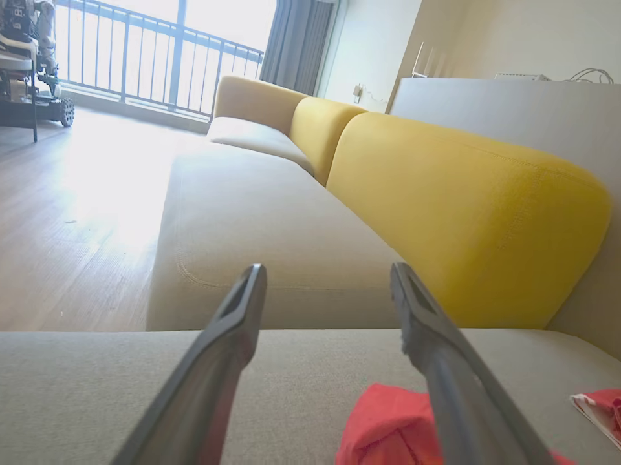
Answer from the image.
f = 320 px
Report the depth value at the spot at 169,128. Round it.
332 centimeters
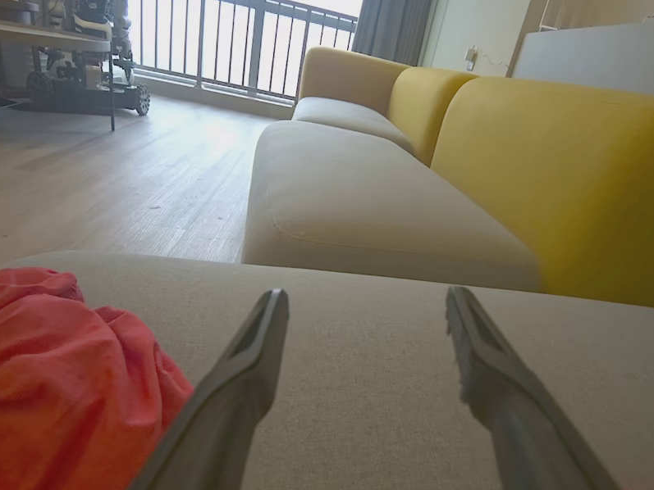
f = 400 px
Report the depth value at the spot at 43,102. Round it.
245 centimeters
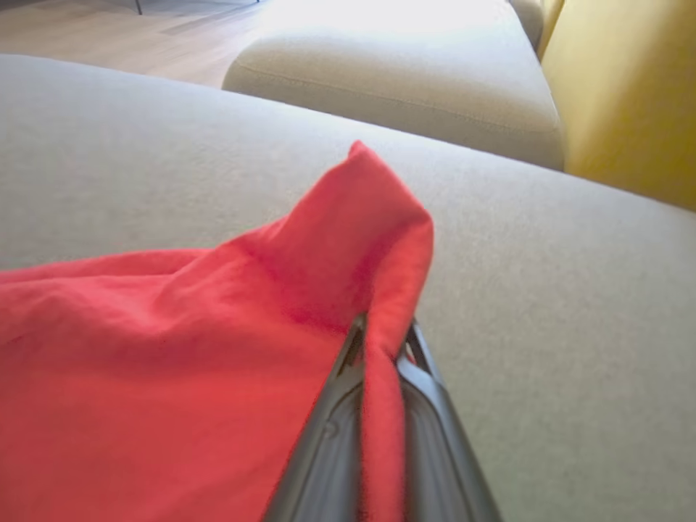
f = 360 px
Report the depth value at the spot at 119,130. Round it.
34 centimeters
